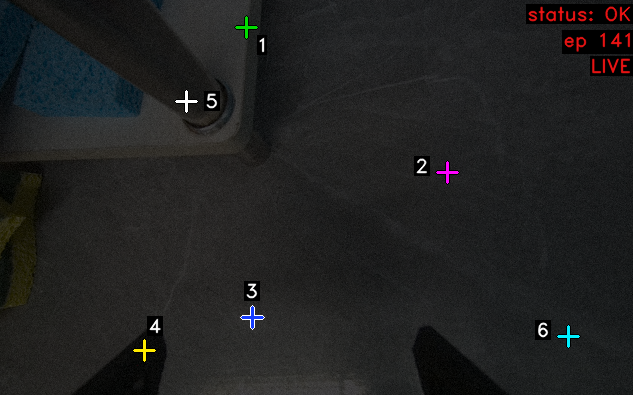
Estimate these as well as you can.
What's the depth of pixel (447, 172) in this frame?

0.171 m.

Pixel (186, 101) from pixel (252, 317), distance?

0.137 m.

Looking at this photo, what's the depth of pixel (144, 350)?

0.077 m.

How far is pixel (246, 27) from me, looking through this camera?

0.133 m.

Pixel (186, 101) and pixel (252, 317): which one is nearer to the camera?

Pixel (186, 101).

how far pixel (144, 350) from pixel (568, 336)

0.204 m.

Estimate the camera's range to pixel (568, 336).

0.150 m.

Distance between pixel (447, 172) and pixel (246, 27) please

0.146 m.

